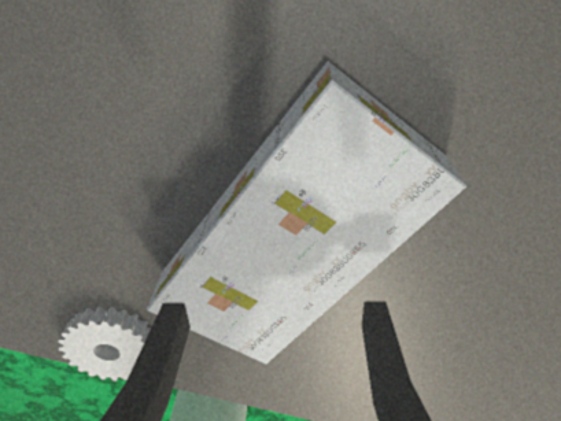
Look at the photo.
| further back: the gear @ (x=103, y=331) or the box @ (x=306, y=218) | gear |
| far object the spot at pixel (x=120, y=253) vs the spot at pixel (x=224, y=33) | spot at pixel (x=120, y=253) |
| the spot at pixel (x=110, y=76) distance from lens (cm) | 16.1 |
| distance camera to the spot at pixel (x=392, y=200) (cm) | 15.7 |
| foreground pick, the spot at pixel (x=18, y=388) vs the spot at pixel (x=58, y=113) | spot at pixel (x=58, y=113) |
| the spot at pixel (x=354, y=251) depth from viewpoint (cm) | 17.2 |
| measured distance the gear @ (x=103, y=331) to the box @ (x=306, y=218) (cm) | 14.1 |
